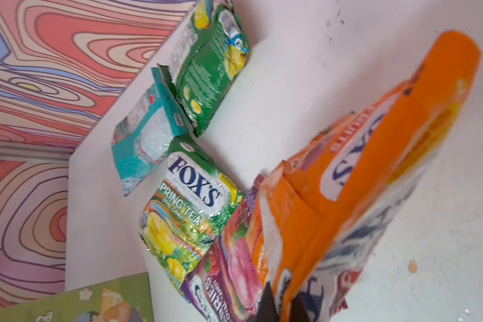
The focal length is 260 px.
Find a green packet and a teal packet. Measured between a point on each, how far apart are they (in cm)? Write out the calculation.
Green packet: at (193, 203), depth ≈ 29.1 cm
Teal packet: at (144, 133), depth ≈ 37.8 cm
Offset across the image ≈ 12.7 cm
Depth offset = 37.8 - 29.1 = 8.7 cm
Total distance = √(offset across the image² + depth offset²) = √(12.7² + 8.7²) = 15.4 cm
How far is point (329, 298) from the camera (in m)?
0.090
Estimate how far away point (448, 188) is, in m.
0.172
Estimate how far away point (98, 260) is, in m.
0.520
